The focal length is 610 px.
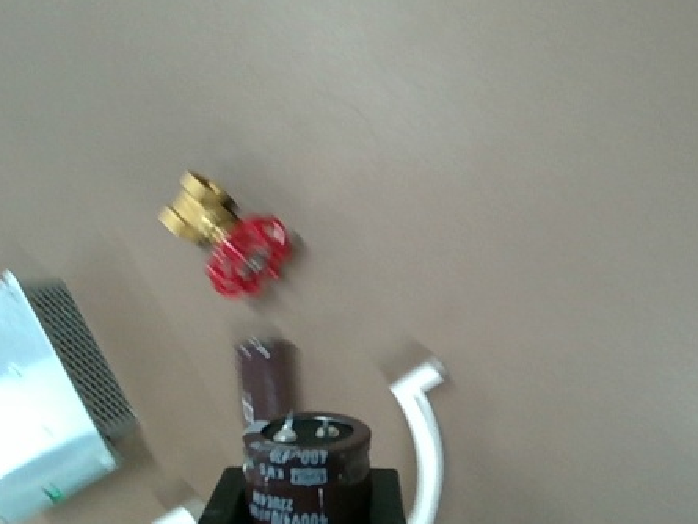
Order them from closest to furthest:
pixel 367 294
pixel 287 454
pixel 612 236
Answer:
pixel 287 454
pixel 612 236
pixel 367 294

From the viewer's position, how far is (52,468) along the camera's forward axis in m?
0.355

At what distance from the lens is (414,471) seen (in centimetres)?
34.3

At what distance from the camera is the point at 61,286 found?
39.2 centimetres

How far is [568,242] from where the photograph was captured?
0.322 m

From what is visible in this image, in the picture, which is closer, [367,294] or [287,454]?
[287,454]

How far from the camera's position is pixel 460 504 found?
33.8 cm

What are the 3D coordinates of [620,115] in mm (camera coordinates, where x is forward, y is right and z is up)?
(316, 139, 75)

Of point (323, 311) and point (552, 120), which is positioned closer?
point (552, 120)

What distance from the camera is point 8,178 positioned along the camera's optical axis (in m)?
0.401

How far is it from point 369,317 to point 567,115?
0.497ft

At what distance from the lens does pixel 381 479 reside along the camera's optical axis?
150 millimetres

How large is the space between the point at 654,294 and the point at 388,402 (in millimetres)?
154

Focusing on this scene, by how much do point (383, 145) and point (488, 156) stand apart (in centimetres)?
5.8

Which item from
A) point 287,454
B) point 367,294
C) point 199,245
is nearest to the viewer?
point 287,454

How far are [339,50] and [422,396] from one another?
199mm

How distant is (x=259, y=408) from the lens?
0.340m

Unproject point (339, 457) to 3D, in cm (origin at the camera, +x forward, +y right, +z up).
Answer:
(12.8, -0.2, -4.2)

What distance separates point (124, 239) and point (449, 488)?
0.248m

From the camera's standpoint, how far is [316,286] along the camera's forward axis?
0.354 meters

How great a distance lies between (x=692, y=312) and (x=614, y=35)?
148mm

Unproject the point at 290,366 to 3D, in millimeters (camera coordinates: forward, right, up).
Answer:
(358, -34, -62)

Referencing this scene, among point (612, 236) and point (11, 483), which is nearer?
point (612, 236)
